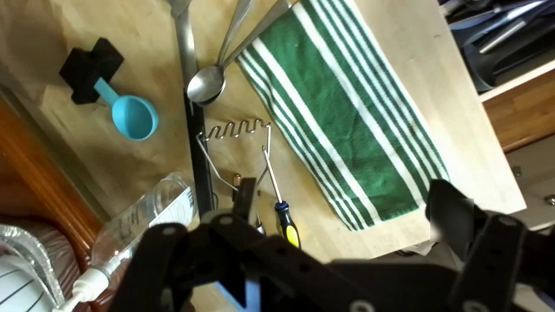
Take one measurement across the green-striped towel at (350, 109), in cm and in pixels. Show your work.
Real size ~ 17.5 cm
Edge pixels: (292, 146), (399, 80)
Size in pixels = sqrt((399 - 292)**2 + (146 - 80)**2) = 126 px
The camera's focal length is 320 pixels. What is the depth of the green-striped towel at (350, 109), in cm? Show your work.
Distance = focal length * real size / size in pixels = 320 * 17.5 / 126 = 44.4 cm
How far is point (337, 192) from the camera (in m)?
0.481
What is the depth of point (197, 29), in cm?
45.3
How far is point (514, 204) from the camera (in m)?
0.455
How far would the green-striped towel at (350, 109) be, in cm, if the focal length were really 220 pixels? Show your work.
Distance = focal length * real size / size in pixels = 220 * 17.5 / 126 = 30.6 cm
